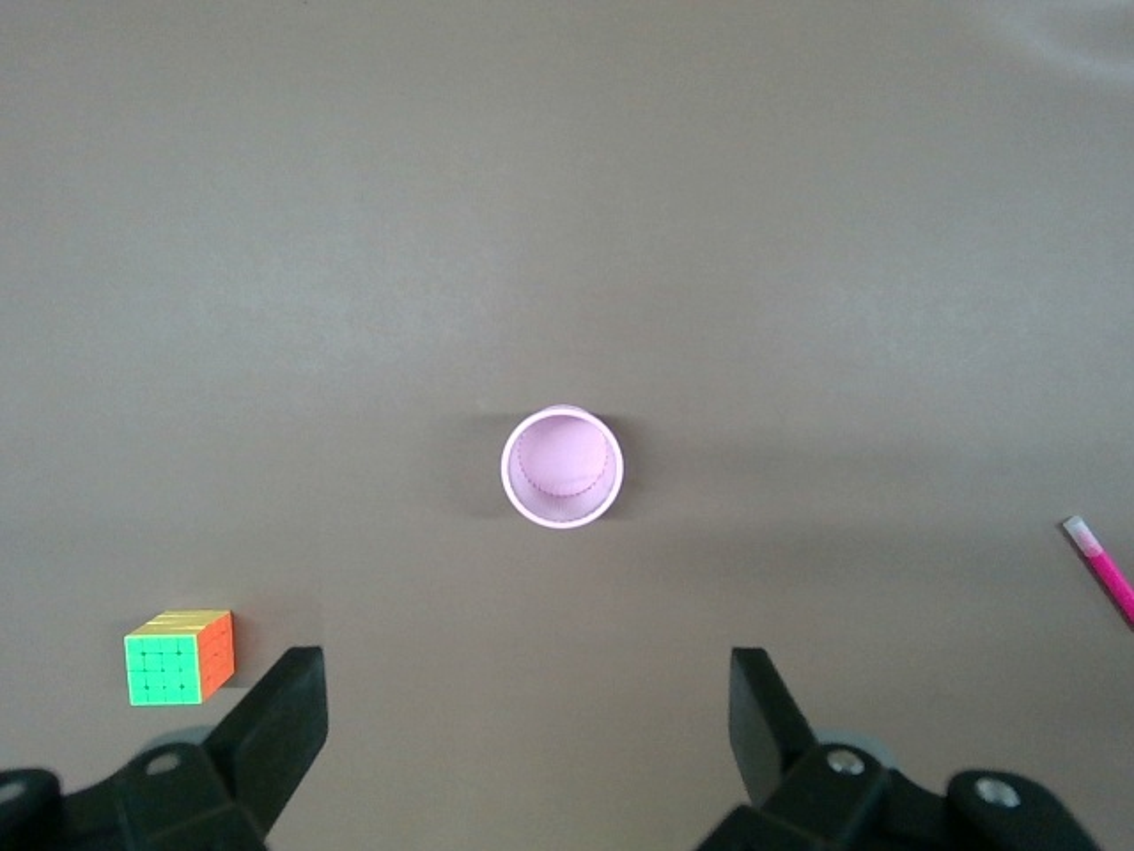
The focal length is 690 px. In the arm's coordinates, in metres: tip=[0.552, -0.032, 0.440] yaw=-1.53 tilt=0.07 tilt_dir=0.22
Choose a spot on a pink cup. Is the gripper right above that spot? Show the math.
Pink cup: pixel (560, 465)
Where the gripper would land: (567, 493)
Error right in the image: about -0.006 m
Error up in the image: about 0.025 m
Image right, in the arm's axes = (cos(yaw), sin(yaw)) = (cos(-1.53), sin(-1.53)) = (0.041, -0.999)
Image up, in the arm's axes = (-sin(yaw), cos(yaw)) = (0.999, 0.041)
Move = error right * image right + error up * image up = -0.006 * (0.041, -0.999) + 0.025 * (0.999, 0.041) = (0.025, 0.007) m
Target = tip + move = (0.552, -0.032) + (0.025, 0.007) = (0.577, -0.025) m
Distance to move = sqrt(0.025^2 + 0.007^2) = 0.026 m
Lined up (within 0.02 m)? 0.026 >= 0.02, so no
